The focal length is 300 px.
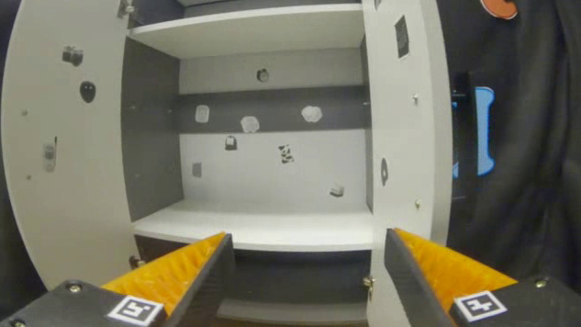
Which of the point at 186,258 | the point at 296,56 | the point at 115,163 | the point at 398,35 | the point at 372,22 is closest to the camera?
the point at 186,258

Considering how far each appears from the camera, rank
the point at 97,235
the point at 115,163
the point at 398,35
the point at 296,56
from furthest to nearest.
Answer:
the point at 296,56
the point at 115,163
the point at 97,235
the point at 398,35

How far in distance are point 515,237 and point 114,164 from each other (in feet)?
4.090

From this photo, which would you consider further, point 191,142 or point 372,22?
point 191,142

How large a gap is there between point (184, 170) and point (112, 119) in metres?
0.361

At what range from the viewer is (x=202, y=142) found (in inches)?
31.06

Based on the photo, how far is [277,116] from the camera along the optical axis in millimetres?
754

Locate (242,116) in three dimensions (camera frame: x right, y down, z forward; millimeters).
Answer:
(-128, -140, 764)

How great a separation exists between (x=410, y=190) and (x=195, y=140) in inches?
25.82

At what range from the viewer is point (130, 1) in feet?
1.463

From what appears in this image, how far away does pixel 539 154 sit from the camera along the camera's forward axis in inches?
29.58

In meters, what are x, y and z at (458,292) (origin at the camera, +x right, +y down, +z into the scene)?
(0.061, 0.059, 0.090)

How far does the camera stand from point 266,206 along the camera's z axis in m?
0.797

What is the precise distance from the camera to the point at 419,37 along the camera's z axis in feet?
0.644

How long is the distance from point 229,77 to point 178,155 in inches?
11.12

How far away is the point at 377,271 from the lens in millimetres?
442

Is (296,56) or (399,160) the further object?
(296,56)

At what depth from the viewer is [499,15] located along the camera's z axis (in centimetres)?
67.4

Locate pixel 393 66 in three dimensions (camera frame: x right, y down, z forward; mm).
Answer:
(114, -118, 292)

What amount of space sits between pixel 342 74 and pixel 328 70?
0.133 feet

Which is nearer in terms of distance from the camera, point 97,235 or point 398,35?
point 398,35

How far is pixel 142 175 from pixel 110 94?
0.743 feet

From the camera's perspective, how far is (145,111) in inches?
23.54
